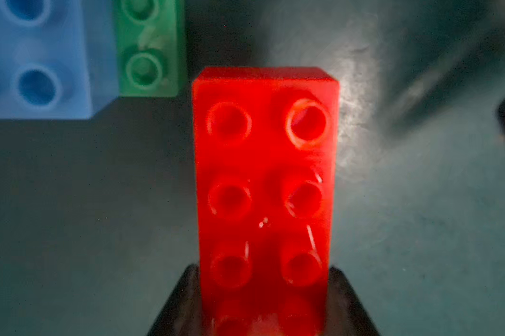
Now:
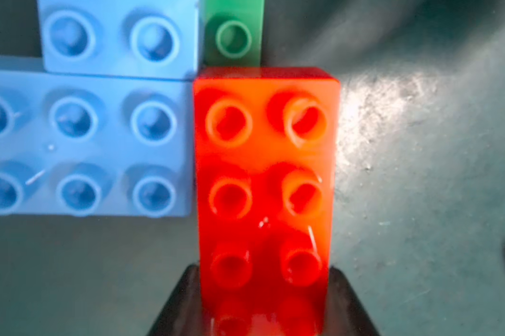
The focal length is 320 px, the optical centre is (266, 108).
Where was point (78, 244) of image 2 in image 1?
[0, 183]
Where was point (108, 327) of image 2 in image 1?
[41, 274]
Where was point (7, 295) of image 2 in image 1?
out of view
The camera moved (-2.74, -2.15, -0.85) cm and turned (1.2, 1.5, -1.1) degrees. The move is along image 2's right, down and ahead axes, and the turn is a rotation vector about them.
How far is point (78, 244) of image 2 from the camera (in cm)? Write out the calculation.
Same point in image 1: (0, 183)
Lens distortion: small, but non-square pixels can throw off triangulation
Depth ≈ 11.7 cm
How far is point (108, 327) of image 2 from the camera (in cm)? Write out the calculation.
Same point in image 1: (41, 274)
Lens distortion: small, but non-square pixels can throw off triangulation
Depth ≈ 12.7 cm
